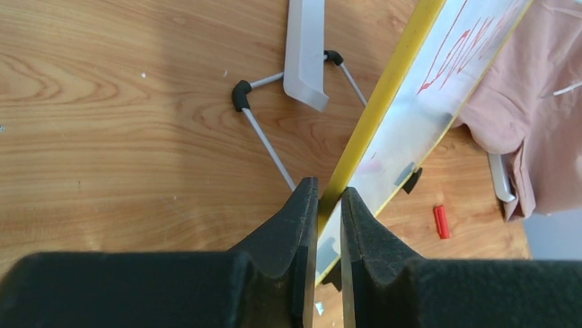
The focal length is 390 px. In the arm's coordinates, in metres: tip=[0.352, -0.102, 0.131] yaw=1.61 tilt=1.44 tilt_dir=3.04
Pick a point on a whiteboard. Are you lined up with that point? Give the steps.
Whiteboard: at (442, 26)
Spot straight below the gripper: (175, 243)
Error right in the image: about -0.019 m (as if seen from straight overhead; perspective puts the point's pixel right of the landing spot)
Error up in the image: about 0.030 m
Image right, in the arm's axes = (cos(yaw), sin(yaw)) = (cos(1.61), sin(1.61)) = (-0.039, 0.999)
Image up, in the arm's axes = (-sin(yaw), cos(yaw)) = (-0.999, -0.039)
Move = error right * image right + error up * image up = -0.019 * (-0.039, 0.999) + 0.030 * (-0.999, -0.039) = (-0.029, -0.020) m
Target = tip + move = (0.352, -0.102) + (-0.029, -0.020) = (0.323, -0.122) m
Length of the move = sqrt((-0.029)^2 + (-0.020)^2) = 0.035 m
Lined up (within 0.02 m)? 0.035 >= 0.02, so no
